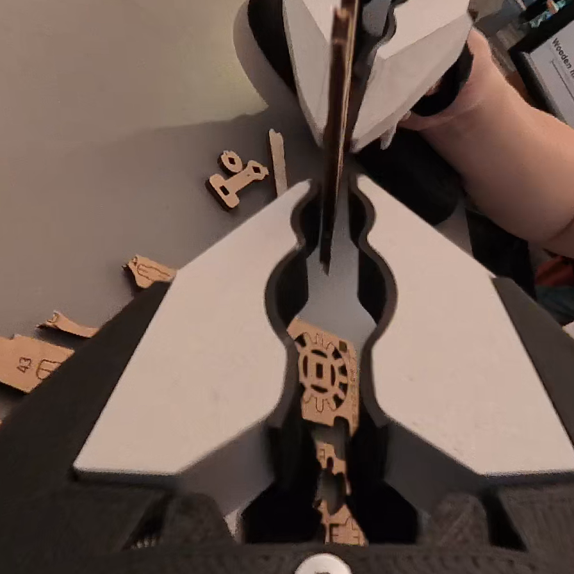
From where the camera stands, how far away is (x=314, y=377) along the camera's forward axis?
0.195m

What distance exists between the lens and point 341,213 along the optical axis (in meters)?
0.247

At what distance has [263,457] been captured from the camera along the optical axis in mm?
75

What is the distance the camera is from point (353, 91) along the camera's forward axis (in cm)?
13.1

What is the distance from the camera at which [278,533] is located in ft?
0.537

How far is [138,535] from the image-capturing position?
0.212ft

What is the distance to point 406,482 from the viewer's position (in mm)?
74

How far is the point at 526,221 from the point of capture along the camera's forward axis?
1.253ft

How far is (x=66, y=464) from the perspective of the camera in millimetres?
72
